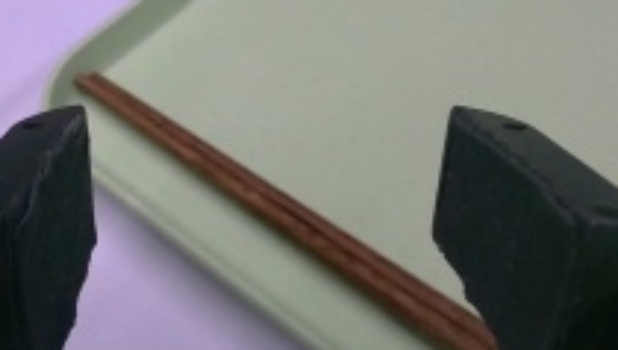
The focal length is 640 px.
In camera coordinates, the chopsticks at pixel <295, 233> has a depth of 18.1 centimetres.
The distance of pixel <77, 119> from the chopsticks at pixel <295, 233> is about 9.4 centimetres.
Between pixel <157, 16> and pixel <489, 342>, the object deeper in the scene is pixel <157, 16>.
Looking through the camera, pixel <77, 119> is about 9.7 centimetres away.
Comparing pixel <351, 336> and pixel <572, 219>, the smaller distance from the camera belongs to pixel <572, 219>.
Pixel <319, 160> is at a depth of 20.3 centimetres.
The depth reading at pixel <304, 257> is 18.2 centimetres.
